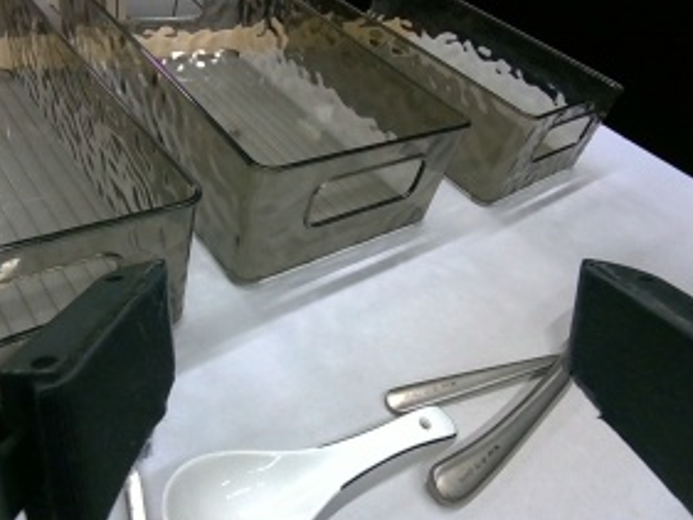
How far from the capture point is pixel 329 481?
8.28 inches

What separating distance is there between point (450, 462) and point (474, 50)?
0.418 metres

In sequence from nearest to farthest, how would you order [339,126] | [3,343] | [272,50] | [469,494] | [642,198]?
[3,343] → [469,494] → [339,126] → [272,50] → [642,198]

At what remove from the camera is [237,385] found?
0.238 metres

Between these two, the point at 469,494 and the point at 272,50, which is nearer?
the point at 469,494

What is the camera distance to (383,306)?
297mm

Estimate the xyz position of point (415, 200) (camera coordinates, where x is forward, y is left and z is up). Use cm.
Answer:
(33.7, -4.3, 3.7)

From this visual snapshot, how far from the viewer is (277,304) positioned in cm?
27.9

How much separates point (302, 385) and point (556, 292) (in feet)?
0.619

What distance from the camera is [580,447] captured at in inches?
10.37

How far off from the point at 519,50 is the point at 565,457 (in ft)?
1.235

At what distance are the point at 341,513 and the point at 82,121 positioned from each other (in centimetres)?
23.4

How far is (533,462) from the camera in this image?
0.250m

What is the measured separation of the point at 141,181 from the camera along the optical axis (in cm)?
24.5

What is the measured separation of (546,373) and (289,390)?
0.141m

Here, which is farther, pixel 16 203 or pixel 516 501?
pixel 16 203

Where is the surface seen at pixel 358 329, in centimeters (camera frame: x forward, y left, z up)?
(28.2, -0.6, -3.6)

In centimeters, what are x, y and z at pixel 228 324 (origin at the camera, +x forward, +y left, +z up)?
(26.1, 5.8, -3.1)

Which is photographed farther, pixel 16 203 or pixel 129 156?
pixel 16 203

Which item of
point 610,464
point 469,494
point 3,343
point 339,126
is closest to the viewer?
point 3,343

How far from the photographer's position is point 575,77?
466mm

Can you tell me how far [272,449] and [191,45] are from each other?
36.4cm

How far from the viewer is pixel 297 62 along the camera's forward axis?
42.0 centimetres
